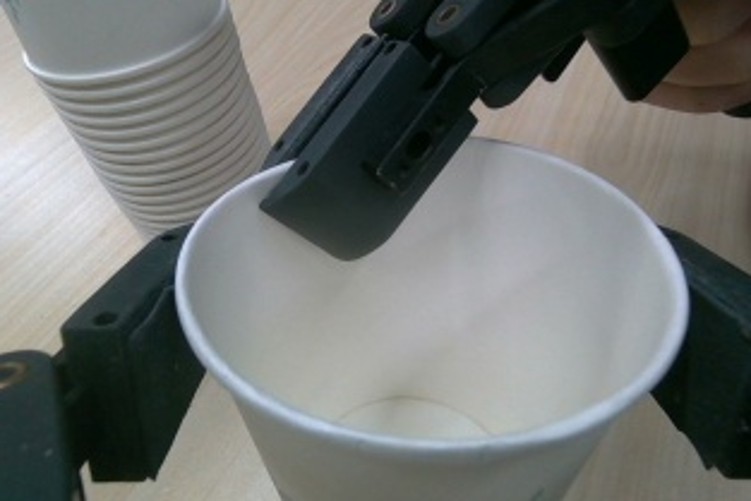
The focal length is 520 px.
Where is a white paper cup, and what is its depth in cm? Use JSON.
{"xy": [430, 365], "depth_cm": 12.6}
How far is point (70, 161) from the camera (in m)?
0.30
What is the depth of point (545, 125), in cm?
28.0
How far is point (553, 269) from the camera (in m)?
0.09
